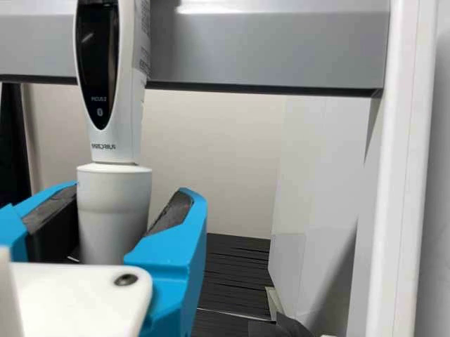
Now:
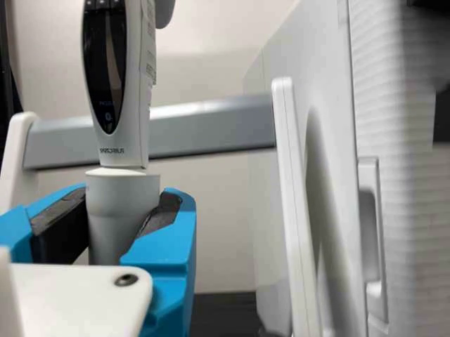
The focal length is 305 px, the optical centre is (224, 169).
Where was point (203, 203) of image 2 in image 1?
[224, 138]
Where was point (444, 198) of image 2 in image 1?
out of view
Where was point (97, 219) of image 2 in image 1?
moved
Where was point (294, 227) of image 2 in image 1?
[397, 246]
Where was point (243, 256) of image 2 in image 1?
[260, 199]
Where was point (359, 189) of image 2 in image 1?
out of view
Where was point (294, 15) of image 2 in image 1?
out of view
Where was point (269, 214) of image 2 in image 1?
[315, 177]
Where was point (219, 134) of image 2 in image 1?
[285, 61]
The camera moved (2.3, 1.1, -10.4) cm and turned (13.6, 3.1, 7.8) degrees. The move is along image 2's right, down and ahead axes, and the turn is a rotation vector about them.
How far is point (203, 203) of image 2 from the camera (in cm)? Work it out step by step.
Match in image 1: (224, 138)
Lens distortion: small
Corrected for the turn = (224, 138) rotated by (-13.6, -3.1, -7.8) degrees = (208, 212)
Disparity in y = 212 - 203 = 9 px, too small to triangulate
Estimated depth ~ 96.3 cm
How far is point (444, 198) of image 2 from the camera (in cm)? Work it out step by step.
Match in image 1: out of view, so can't triangulate
Estimated depth ~ 19.0 cm
